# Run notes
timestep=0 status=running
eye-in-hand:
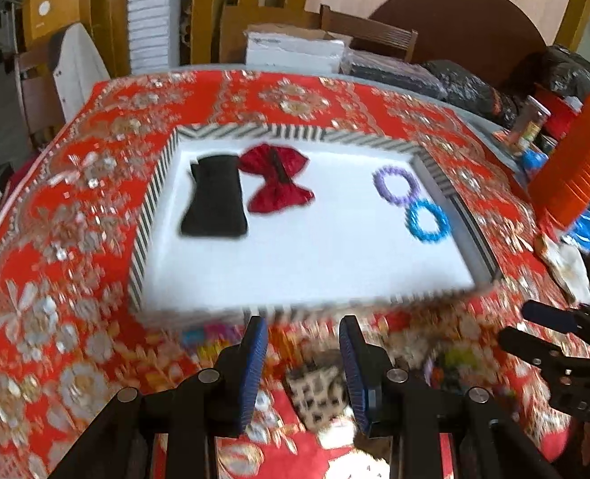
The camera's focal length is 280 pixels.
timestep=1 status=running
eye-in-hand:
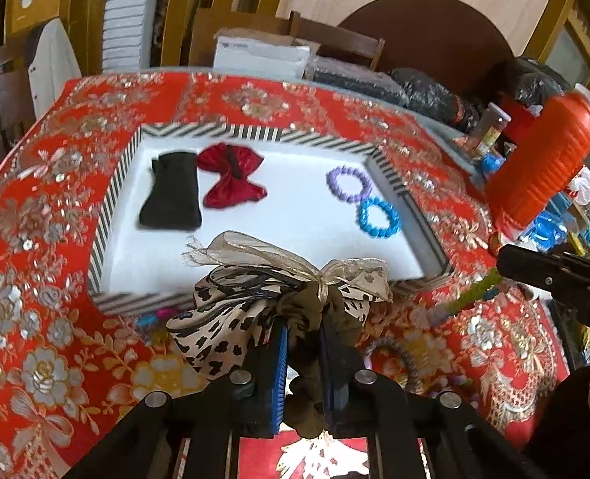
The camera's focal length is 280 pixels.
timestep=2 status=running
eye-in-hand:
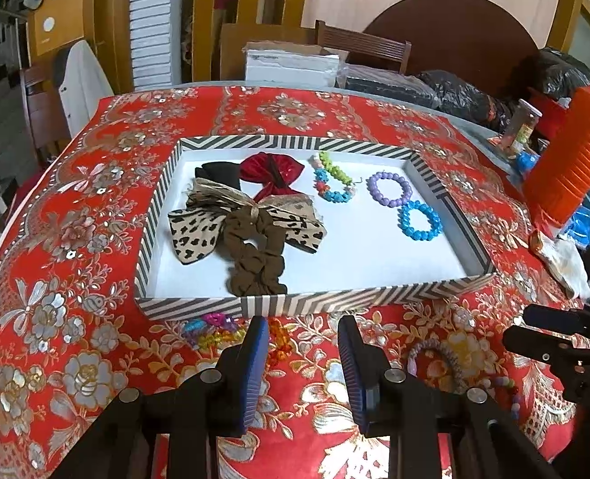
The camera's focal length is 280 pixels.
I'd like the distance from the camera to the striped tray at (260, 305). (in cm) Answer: 18.9 cm
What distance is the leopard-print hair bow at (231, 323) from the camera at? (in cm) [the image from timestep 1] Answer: 11.5 cm
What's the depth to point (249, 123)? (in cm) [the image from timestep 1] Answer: 40.7 cm
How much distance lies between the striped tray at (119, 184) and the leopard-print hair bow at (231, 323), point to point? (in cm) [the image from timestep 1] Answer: 20.3 cm
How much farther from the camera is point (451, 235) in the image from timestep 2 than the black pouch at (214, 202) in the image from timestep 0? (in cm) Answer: 6.8 cm
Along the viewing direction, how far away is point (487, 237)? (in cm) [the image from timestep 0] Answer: 30.9 cm
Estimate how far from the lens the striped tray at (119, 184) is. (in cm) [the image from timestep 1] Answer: 22.6 cm
